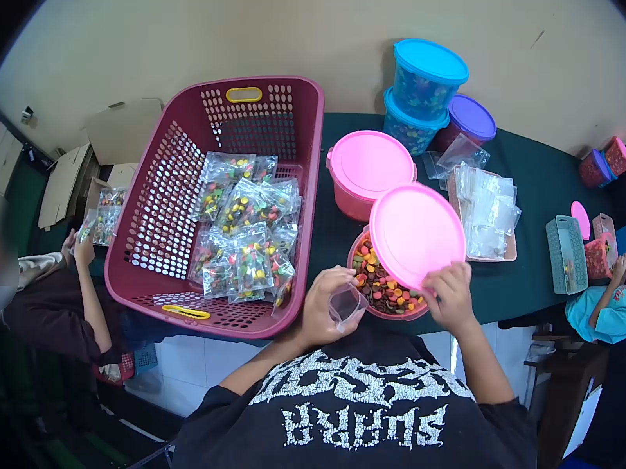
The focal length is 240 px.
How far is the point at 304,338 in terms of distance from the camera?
1.138 feet

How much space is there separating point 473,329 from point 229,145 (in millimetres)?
814

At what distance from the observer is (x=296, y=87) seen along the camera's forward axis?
0.504 meters

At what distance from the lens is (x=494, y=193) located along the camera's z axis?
1.994 feet

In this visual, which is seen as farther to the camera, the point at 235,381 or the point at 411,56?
the point at 411,56

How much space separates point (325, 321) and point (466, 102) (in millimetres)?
857

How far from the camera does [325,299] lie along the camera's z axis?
317mm

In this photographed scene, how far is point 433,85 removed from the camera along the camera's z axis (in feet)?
1.549

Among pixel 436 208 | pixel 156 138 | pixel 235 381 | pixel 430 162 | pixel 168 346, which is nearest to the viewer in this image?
pixel 235 381

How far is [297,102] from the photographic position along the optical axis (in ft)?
1.805

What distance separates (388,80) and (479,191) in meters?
0.472

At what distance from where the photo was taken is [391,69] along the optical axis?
2.004 feet

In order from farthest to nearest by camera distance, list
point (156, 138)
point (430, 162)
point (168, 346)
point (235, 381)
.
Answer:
point (168, 346)
point (430, 162)
point (156, 138)
point (235, 381)

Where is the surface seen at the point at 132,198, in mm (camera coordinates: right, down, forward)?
(-426, -86, 440)

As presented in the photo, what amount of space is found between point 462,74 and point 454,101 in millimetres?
233

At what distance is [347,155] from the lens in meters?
0.575

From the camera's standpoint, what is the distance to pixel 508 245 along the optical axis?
0.616 m

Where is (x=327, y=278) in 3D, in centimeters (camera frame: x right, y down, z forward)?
(2.0, 6.1, 32.3)

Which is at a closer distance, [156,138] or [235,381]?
[235,381]

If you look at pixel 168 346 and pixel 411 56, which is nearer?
pixel 411 56

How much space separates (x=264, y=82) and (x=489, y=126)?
2.454ft

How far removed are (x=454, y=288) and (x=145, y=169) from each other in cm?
69.7

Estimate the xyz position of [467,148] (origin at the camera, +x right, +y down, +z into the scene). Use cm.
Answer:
(52.3, -29.9, 65.6)
